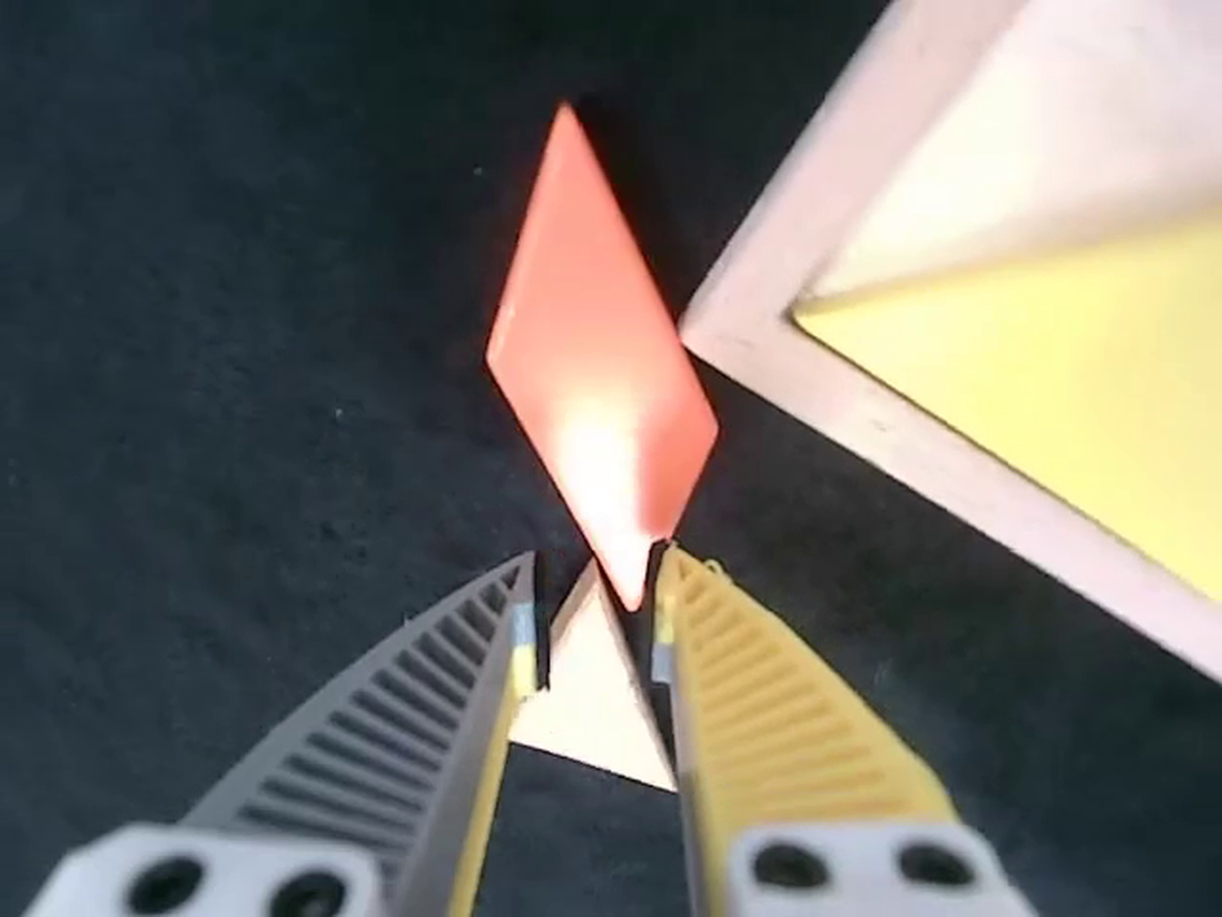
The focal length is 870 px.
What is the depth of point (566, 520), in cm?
13.9
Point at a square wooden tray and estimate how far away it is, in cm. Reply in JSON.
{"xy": [917, 430], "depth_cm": 12.6}
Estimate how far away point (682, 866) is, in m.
0.172
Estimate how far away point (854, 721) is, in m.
0.093
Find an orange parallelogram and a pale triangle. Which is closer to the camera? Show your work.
Orange parallelogram: at (596, 383), depth ~ 12.4 cm
Pale triangle: at (589, 698), depth ~ 14.9 cm
Compare the depths: 12.4 < 14.9
Answer: orange parallelogram
